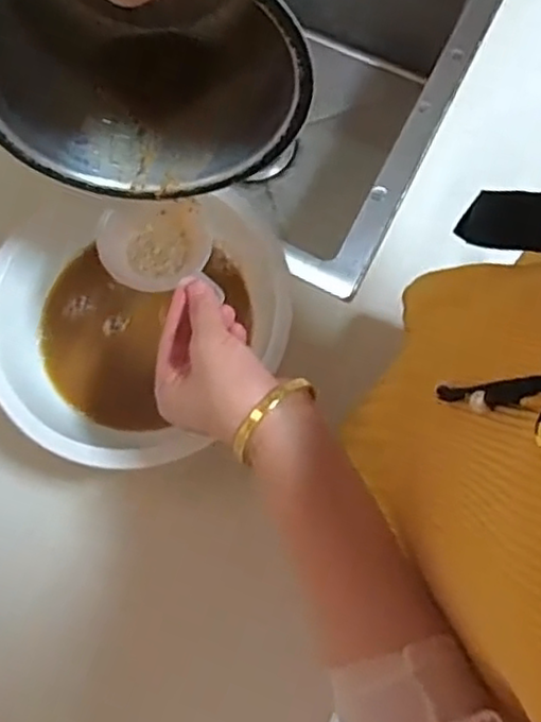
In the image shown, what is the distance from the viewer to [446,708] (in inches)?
12.77

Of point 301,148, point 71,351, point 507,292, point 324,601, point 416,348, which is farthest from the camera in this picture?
point 301,148

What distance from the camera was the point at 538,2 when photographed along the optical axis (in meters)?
0.65

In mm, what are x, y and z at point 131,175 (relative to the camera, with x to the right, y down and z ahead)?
(-86, -114, 430)

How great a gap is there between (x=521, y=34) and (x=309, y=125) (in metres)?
0.27

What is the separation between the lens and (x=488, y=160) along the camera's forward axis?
63.6 centimetres

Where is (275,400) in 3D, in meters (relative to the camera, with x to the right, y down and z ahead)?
(0.002, 0.020, 0.387)

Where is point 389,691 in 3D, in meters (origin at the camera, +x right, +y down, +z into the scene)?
(0.051, 0.140, 0.332)

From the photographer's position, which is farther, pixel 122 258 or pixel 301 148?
pixel 301 148

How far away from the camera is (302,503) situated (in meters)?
0.37

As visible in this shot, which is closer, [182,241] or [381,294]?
[182,241]

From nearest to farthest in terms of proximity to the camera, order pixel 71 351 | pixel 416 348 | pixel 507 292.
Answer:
pixel 507 292 < pixel 416 348 < pixel 71 351

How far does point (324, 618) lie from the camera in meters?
0.35

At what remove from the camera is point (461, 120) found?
649 millimetres

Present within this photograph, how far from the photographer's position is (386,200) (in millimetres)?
626

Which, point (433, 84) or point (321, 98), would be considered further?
point (321, 98)

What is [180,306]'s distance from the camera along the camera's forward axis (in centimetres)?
43.2

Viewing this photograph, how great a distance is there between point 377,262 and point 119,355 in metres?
0.23

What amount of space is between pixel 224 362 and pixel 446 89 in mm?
394

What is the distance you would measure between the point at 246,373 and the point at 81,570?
1.305ft

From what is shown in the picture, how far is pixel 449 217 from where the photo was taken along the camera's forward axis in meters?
0.62

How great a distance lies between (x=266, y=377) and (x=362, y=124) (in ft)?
1.86

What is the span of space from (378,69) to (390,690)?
2.436ft
